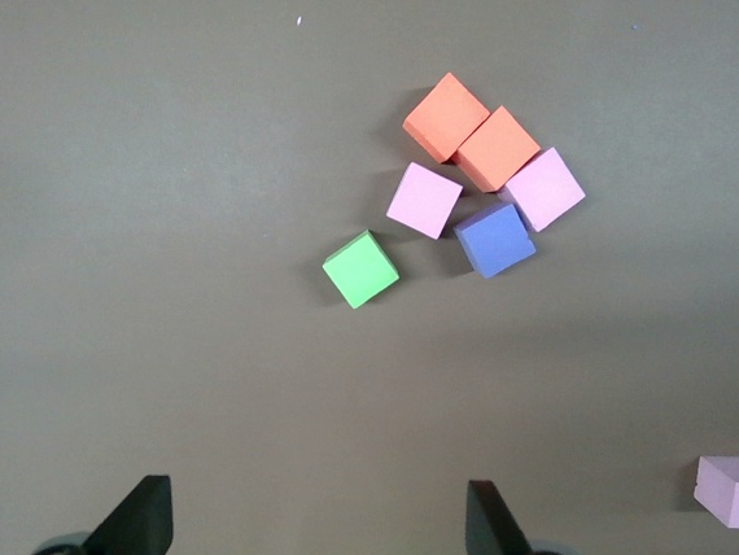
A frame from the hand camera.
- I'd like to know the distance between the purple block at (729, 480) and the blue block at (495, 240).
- 40.7 centimeters.
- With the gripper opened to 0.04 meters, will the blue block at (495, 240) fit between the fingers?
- No.
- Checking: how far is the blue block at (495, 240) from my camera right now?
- 53.1 centimeters.
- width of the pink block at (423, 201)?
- 5.8 centimeters.
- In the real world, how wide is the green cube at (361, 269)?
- 6.1 centimeters.
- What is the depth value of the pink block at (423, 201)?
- 52.2 centimeters.
